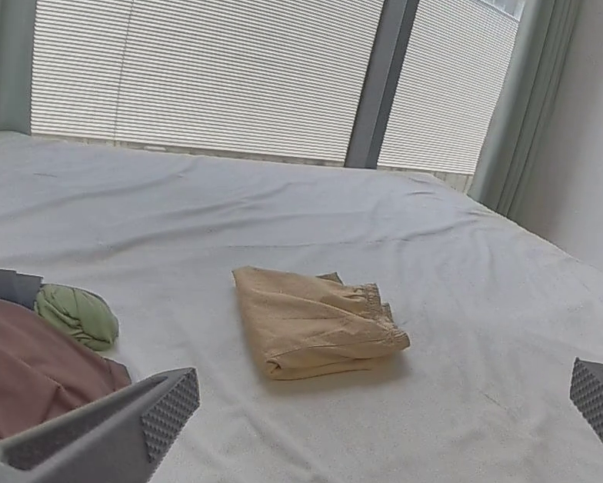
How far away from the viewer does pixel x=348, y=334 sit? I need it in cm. Maybe 59 centimetres.
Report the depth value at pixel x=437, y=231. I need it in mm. Somewhere near 1180 millimetres.
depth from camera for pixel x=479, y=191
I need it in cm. It's 199 centimetres away.
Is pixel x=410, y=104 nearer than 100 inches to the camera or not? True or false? True
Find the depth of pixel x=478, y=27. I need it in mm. Its depth is about 1672 millimetres.
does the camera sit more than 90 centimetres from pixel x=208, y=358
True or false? False
